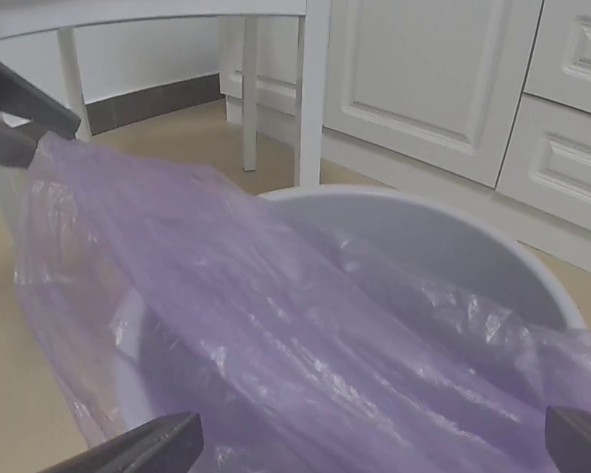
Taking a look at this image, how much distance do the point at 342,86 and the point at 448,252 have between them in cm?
58.3

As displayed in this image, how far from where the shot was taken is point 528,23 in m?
0.434

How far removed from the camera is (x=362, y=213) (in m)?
0.266

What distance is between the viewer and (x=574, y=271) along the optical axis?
0.531 meters

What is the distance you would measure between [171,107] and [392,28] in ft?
2.641

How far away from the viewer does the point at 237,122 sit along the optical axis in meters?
1.067

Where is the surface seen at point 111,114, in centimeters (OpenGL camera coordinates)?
(-54.8, 35.0, -104.4)

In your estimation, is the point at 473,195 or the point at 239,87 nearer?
the point at 473,195

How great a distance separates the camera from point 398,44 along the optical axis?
607mm

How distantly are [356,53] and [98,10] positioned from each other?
515mm

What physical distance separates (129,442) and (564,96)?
24.25 inches

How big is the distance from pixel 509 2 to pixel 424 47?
165 mm

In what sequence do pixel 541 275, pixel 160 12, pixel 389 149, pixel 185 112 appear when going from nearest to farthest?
1. pixel 541 275
2. pixel 160 12
3. pixel 389 149
4. pixel 185 112

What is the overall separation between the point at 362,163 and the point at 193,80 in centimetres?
71.1

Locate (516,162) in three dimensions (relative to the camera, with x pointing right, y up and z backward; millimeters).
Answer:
(362, 124, -543)

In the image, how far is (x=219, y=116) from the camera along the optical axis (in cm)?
113.4

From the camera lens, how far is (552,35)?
0.414 metres

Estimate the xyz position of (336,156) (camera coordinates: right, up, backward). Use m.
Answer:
(0.090, 0.183, -0.843)

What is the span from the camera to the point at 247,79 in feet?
2.310

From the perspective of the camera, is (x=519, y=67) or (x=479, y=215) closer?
(x=519, y=67)

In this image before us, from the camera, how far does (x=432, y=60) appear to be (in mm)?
573

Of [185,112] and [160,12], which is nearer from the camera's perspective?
[160,12]

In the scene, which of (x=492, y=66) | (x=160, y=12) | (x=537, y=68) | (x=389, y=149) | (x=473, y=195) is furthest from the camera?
(x=389, y=149)
